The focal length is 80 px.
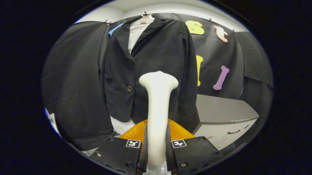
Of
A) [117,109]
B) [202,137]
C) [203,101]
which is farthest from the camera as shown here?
[203,101]

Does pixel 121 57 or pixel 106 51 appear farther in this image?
pixel 106 51

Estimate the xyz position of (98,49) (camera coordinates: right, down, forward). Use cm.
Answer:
(-73.4, -55.8, 62.3)

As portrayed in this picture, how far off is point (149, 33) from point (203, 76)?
2.057 ft

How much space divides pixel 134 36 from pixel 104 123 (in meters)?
1.275

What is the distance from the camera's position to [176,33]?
233 mm

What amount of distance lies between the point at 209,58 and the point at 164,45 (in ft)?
1.874

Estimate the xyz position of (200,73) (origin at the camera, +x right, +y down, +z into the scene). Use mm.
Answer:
(388, -158, 636)

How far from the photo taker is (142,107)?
0.980 feet

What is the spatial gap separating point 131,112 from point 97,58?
88.4cm

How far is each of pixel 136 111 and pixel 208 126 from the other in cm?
29.9

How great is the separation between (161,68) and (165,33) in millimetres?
179

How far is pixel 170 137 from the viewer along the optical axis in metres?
0.080

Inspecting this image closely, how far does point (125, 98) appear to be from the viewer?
0.994 feet

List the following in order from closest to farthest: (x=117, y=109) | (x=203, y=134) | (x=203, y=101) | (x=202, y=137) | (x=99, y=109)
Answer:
(x=202, y=137) < (x=203, y=134) < (x=117, y=109) < (x=203, y=101) < (x=99, y=109)

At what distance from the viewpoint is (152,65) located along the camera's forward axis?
26.4 cm

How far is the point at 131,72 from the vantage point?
283 mm

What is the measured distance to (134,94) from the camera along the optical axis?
29.7cm

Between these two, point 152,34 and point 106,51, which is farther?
point 106,51

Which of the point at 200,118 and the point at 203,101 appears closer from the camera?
the point at 200,118

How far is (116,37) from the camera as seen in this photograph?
241 mm

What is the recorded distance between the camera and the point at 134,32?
0.827 feet

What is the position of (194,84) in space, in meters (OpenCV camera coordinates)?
(0.130, -0.016, 0.264)
